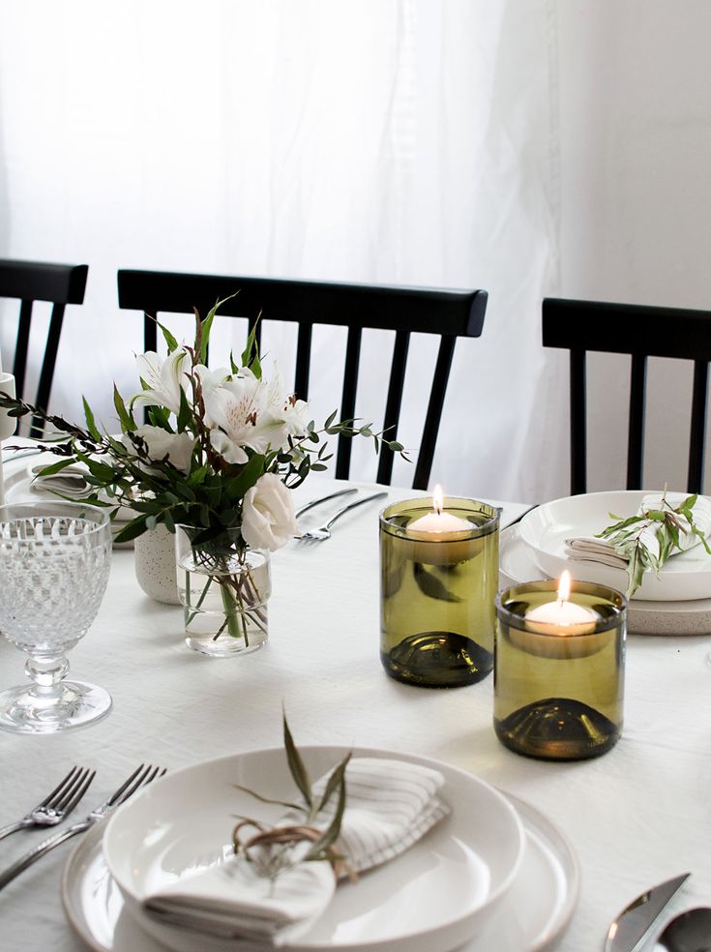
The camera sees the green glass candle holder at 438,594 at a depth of 119 cm.
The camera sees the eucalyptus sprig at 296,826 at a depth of 91 cm.
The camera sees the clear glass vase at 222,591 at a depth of 125 cm.
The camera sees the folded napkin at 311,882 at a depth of 88 cm.
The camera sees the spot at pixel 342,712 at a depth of 116 cm.
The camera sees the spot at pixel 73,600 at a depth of 114 cm.
